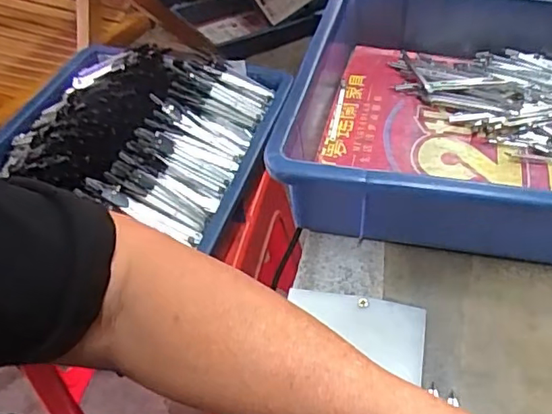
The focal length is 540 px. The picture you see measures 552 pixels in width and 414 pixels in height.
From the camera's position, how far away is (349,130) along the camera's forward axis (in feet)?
1.568

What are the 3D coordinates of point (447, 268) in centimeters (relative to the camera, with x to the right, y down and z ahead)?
(12.6, 4.5, 37.4)

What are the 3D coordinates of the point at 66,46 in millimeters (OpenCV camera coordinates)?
(-403, -315, 1234)

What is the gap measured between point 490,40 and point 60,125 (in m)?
0.445

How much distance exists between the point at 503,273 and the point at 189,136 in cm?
39.2

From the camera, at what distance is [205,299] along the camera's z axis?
0.265 m

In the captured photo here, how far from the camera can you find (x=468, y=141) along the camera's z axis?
46.0 cm

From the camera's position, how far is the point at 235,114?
26.89 inches

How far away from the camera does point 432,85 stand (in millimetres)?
499

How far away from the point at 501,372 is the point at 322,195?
0.162 m

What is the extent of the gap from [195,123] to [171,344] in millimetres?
422

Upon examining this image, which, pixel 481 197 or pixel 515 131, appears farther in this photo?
pixel 515 131

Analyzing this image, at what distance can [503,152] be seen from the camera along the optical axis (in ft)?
1.462

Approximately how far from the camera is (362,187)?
0.343m

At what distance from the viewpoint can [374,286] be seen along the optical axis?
1.218 ft

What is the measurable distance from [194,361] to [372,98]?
0.331 metres

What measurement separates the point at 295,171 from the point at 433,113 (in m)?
0.198

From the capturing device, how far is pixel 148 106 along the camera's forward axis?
642 millimetres

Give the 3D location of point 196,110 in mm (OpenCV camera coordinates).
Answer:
(-83, -106, 661)
